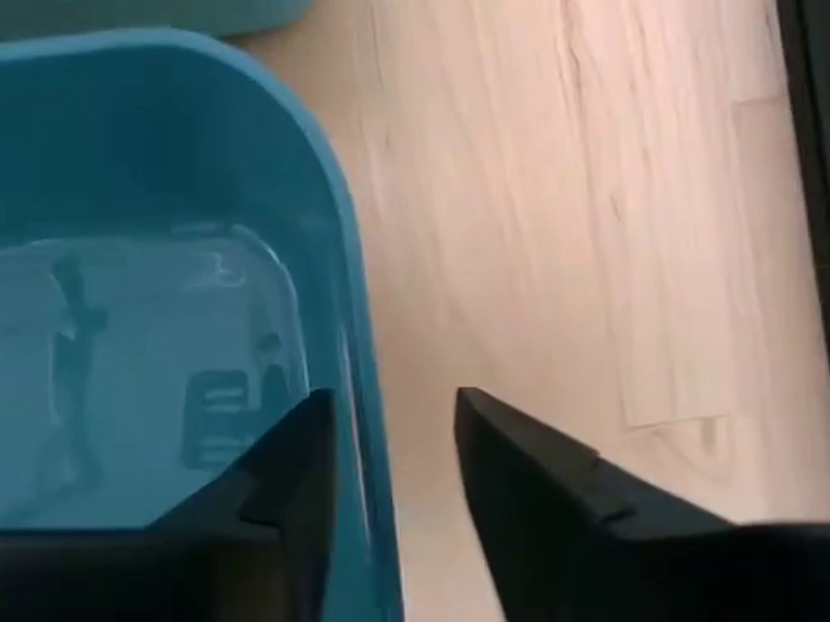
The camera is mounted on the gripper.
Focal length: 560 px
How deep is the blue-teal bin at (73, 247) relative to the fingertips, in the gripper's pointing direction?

Roughly 6.0 centimeters.

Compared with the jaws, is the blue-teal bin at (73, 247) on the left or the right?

Left.

